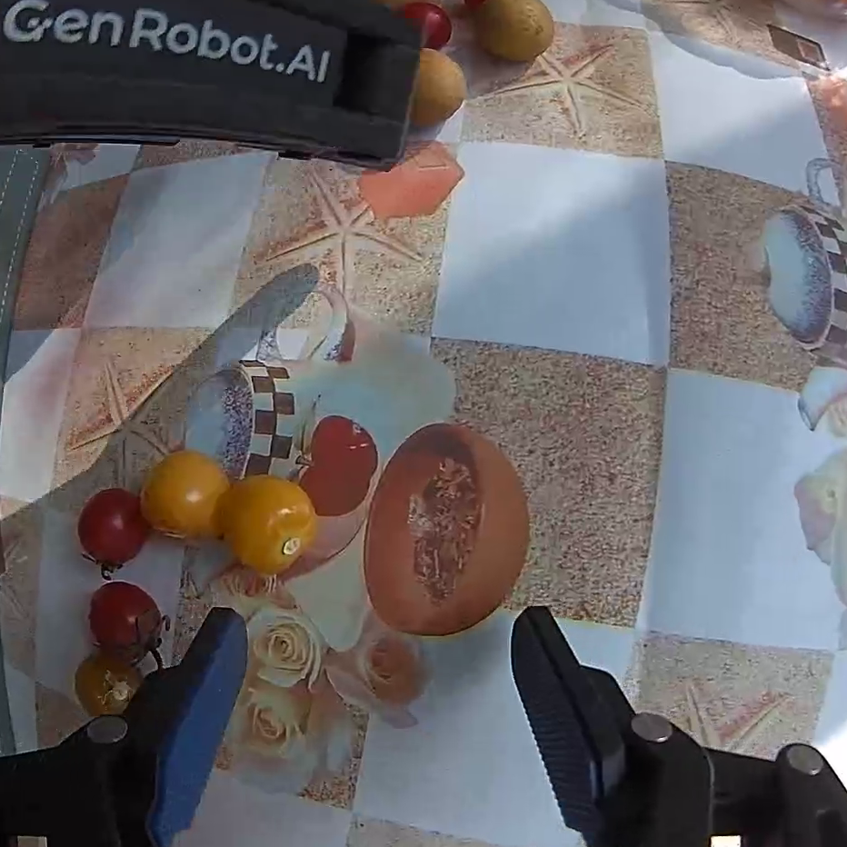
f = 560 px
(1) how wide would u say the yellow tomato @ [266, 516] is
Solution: 2.4 cm
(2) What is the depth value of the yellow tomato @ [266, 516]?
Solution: 13.1 cm
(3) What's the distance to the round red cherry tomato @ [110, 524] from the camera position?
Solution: 14.6 cm
